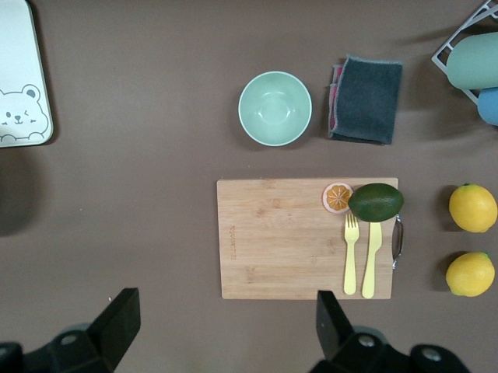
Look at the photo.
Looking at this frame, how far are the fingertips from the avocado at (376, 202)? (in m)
Approx. 0.392 m
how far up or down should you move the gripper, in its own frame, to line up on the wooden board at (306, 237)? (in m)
0.080 m down
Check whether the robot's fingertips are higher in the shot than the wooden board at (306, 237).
No
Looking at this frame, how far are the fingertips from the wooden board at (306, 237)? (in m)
Approx. 0.421 m
